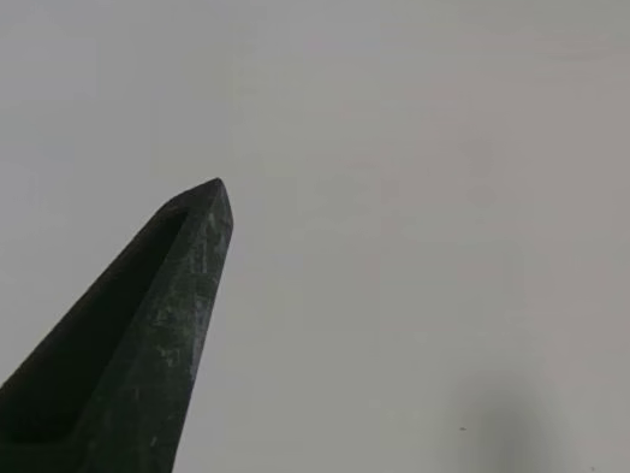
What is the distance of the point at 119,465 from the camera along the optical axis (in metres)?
0.08

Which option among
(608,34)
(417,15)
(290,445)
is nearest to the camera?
(290,445)

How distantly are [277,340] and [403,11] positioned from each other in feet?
0.58

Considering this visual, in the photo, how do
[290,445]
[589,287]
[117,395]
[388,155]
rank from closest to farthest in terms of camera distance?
[117,395]
[290,445]
[589,287]
[388,155]

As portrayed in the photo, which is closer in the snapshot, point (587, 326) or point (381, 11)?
point (587, 326)

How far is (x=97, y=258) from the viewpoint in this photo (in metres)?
0.25

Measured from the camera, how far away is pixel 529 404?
19.2 centimetres

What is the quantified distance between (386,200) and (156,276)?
0.16m

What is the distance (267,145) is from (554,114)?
4.08 inches

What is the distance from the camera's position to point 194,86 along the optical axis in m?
0.31

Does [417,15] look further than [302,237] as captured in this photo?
Yes

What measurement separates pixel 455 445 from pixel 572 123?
5.34 inches

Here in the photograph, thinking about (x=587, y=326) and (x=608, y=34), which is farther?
(x=608, y=34)

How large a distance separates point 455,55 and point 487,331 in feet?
0.45

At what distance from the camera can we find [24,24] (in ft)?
1.15

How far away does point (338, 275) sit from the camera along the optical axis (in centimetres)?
23.2

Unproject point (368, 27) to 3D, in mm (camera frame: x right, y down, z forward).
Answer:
(23, -88, 326)

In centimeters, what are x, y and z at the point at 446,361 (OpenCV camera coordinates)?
(3.5, 3.3, 20.5)

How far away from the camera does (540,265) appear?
8.82 inches

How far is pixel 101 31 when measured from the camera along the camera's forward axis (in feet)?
1.12

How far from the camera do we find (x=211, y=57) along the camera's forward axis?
1.052 feet

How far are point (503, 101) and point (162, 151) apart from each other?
12.3cm

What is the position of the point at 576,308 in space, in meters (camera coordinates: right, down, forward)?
(0.074, 0.021, 0.211)
